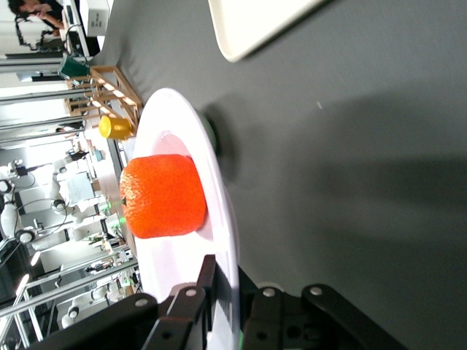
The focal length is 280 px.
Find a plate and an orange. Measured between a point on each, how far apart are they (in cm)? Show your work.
Plate: pixel (171, 129), depth: about 19.6 cm
Orange: pixel (161, 189), depth: about 19.0 cm
Offset in the image plane: about 4.2 cm
Depth offset = 19.6 - 19.0 = 0.6 cm
Distance = sqrt(offset in the image plane^2 + depth offset^2) = sqrt(4.2^2 + 0.6^2) = 4.2 cm
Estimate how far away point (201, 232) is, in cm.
22.1
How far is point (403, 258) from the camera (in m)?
0.218
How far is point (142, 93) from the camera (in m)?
0.764
